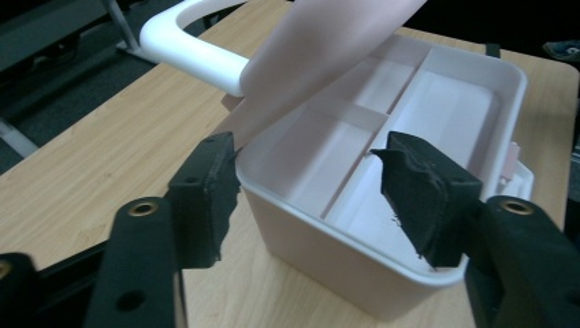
Question: How far is the box at (354,246) from me, looking through this camera in cm? Answer in JSON.
Answer: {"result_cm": 16.4}

Question: the depth at the spot at (553,254) in cm? Answer in JSON.
Answer: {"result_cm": 5.5}

Question: In this photo, does the spot at (230,23) lie less than 120 centimeters from the point the shot was taken from? Answer in JSON.
Answer: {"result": true}

Question: Could you work out the distance between the spot at (553,254) and the spot at (452,52) in cm? Answer in JSON.
Answer: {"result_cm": 25.9}

Question: The spot at (205,201) or the spot at (107,40), farther from camera? Answer in JSON.
Answer: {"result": "spot at (107,40)"}

Question: Relative to the camera, is the spot at (452,52) nearer than the spot at (107,45)? Answer in JSON.
Answer: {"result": true}

